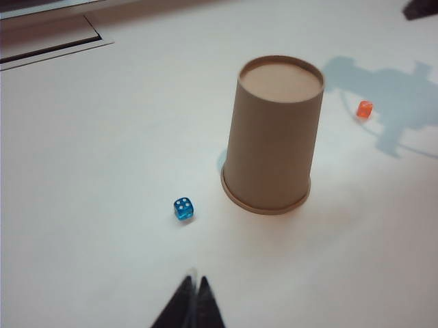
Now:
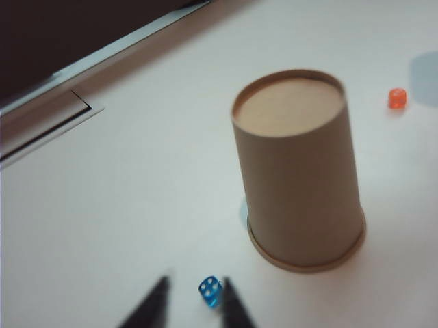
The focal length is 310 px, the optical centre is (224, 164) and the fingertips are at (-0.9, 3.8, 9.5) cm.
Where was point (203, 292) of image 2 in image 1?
[177, 206]
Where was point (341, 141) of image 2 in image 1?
[311, 118]
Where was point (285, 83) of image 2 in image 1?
[284, 65]
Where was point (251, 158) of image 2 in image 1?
[244, 112]
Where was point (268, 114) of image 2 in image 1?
[266, 83]
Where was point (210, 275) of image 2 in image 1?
[185, 196]
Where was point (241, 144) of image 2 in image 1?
[240, 99]
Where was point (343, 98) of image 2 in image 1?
[321, 87]
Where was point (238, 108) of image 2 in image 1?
[244, 73]
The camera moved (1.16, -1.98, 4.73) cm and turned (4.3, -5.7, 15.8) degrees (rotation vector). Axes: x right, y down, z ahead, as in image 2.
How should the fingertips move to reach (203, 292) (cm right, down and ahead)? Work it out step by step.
Match in image 1: (177, 206)
Lens distortion: small
With the camera's turn undone = (177, 206) rotated by (-4.3, 5.7, -15.8) degrees = (224, 236)
Disparity in y = 236 - 292 = -56 px
Pixels from centre = 236 - 164 = 72 px
Depth = (focal length · move down - pixels from centre · move ahead) / disparity = (310 · (-1.98) - 72 · 4.73) / (-56) = (-613.8 - 340.56) / (-56) = -954.36 / (-56) = 17.0 cm
Right of the camera = (x - centre x) · depth / focal length = (203 - 224) · 17.0 / 310 = -1.2 cm
Down from the camera = (y - centre y) · depth / focal length = (292 - 164) · 17.0 / 310 = 7.0 cm
From the fingertips = (right, down, depth) - fingertips = (-1.2, 7.0, 17.0) - (-0.9, 3.8, 9.5) = (-0.3, 3.2, 7.5) cm
Between the fingers? no
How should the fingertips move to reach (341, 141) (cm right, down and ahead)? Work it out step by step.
Match in image 1: (311, 118)
Lens distortion: small
With the camera's turn undone = (311, 118) rotated by (-4.3, 5.7, -15.8) degrees = (331, 114)
Disparity in y = 114 - 141 = -27 px
Pixels from centre = 114 - 164 = -50 px
Depth = (focal length · move down - pixels from centre · move ahead) / disparity = (310 · (-1.98) - (-50) · 4.73) / (-27) = (-613.8 - (-236.5)) / (-27) = -377.3 / (-27) = 14.0 cm
Right of the camera = (x - centre x) · depth / focal length = (341 - 224) · 14.0 / 310 = 5.3 cm
Down from the camera = (y - centre y) · depth / focal length = (141 - 164) · 14.0 / 310 = -1.0 cm
From the fingertips = (right, down, depth) - fingertips = (5.3, -1.0, 14.0) - (-0.9, 3.8, 9.5) = (6.2, -4.8, 4.5) cm
Between the fingers? no
